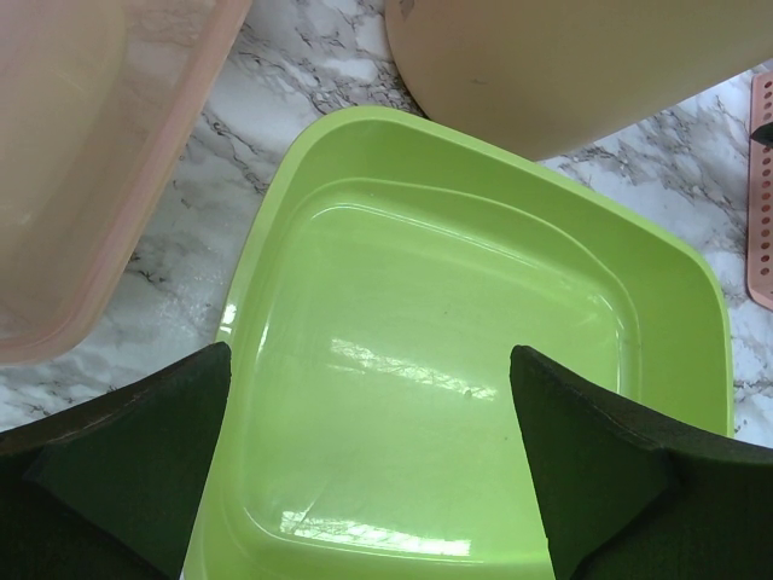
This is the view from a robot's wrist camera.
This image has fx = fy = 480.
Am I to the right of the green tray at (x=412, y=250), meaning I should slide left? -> no
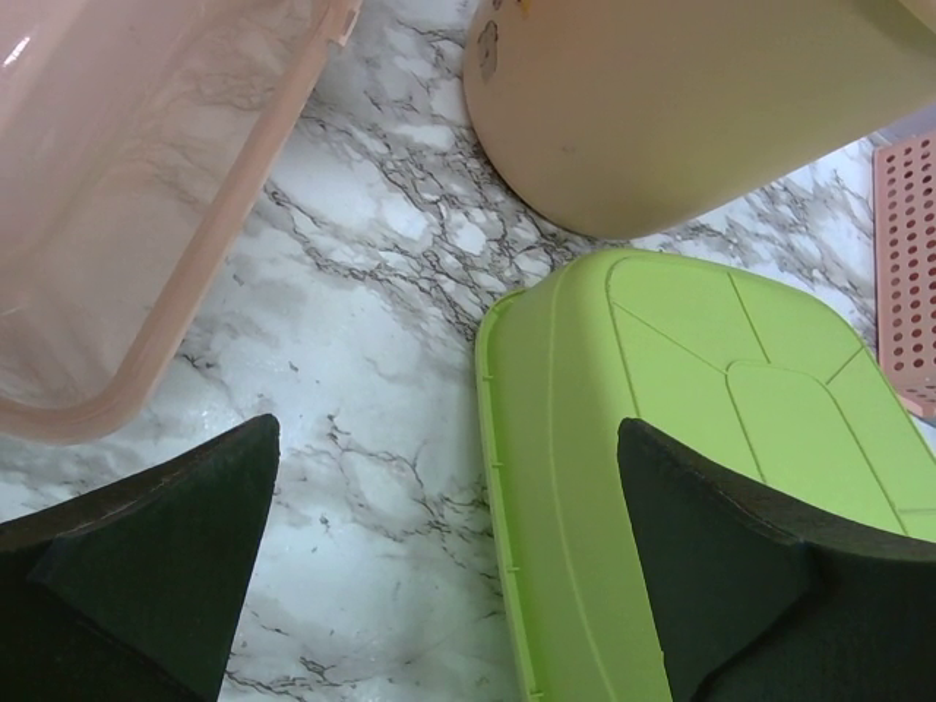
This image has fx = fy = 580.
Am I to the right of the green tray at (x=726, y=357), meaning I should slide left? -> no
